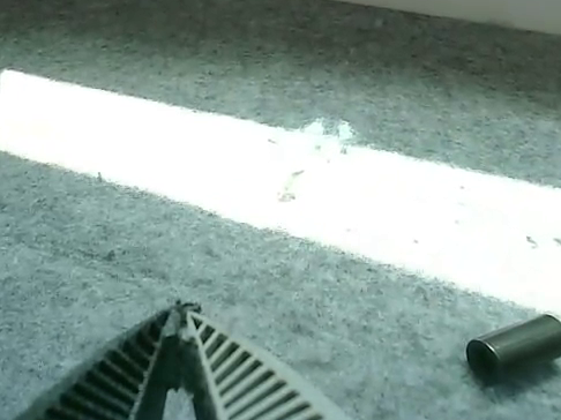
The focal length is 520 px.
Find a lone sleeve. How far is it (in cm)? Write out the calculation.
Pixel: (520, 346)
Endpoints: (511, 326), (524, 366)
Span in pixels = sqrt((524 - 511)^2 + (366 - 326)^2) = 42 px
Physical span: about 1.6 cm
Depth = focal length * physical span / span in pixels = 520 * 1.6 / 42 = 19.8 cm
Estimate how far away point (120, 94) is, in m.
0.33
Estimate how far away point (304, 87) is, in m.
0.34
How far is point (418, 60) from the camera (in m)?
0.36
